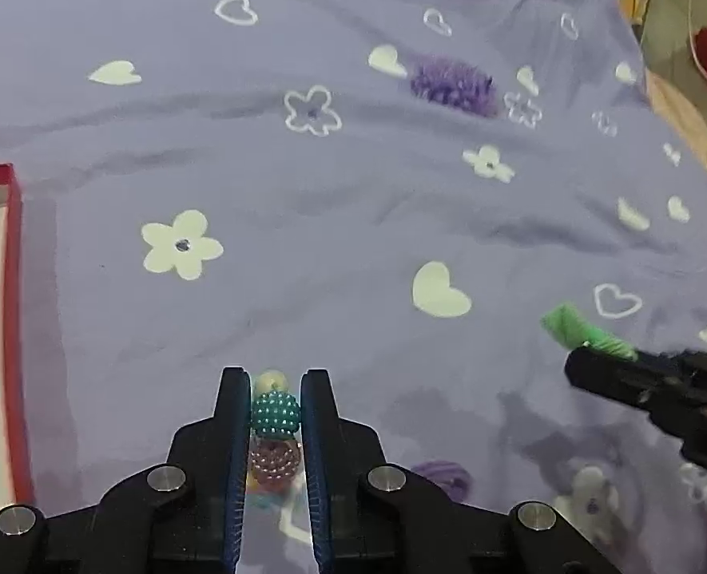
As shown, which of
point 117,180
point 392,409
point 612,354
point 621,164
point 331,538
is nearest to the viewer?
point 331,538

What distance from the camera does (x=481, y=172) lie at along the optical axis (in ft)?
1.179

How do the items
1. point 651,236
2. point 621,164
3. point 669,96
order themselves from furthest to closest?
point 669,96, point 621,164, point 651,236

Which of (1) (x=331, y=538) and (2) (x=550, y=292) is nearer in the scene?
(1) (x=331, y=538)

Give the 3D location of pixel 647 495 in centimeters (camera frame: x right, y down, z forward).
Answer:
(17.2, 11.8, 22.6)

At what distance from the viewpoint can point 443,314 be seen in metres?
0.276

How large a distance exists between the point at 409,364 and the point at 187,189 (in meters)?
0.156

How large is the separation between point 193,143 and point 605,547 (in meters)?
0.327

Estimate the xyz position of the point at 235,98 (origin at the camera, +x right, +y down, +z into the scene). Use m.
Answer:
(-0.078, -0.129, 0.313)

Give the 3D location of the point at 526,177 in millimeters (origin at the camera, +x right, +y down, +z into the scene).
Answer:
(141, -85, 373)

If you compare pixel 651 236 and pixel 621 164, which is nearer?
pixel 651 236

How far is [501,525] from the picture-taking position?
0.250 feet

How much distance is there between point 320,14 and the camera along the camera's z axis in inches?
16.22

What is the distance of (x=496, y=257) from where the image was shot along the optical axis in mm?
315

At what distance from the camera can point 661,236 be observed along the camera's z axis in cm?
39.0

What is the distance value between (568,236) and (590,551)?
321 mm

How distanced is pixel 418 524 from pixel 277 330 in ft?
0.570

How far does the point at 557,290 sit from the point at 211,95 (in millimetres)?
268

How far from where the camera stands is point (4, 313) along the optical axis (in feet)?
0.549

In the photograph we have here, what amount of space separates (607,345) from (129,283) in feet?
0.748

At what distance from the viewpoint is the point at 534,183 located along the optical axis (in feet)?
1.219

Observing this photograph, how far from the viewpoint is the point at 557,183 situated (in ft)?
1.257

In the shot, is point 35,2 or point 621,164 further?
point 621,164
